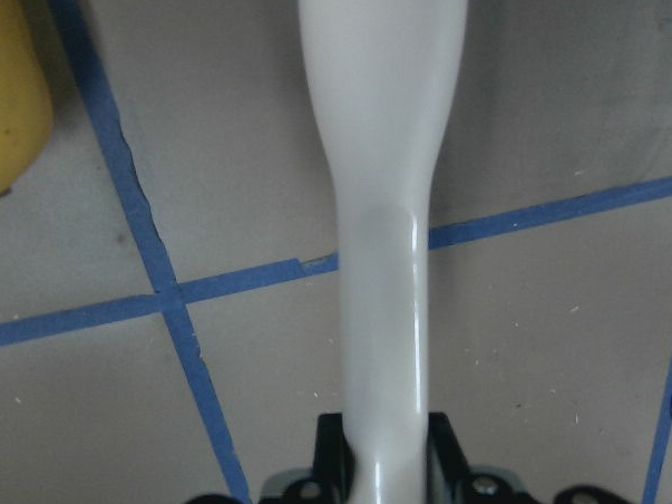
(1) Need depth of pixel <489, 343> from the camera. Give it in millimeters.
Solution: Its depth is about 250 mm.
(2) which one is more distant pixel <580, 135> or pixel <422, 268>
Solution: I'd go with pixel <580, 135>.
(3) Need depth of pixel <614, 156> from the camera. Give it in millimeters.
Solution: It's about 216 mm away.
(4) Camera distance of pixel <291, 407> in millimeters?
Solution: Roughly 247 mm.
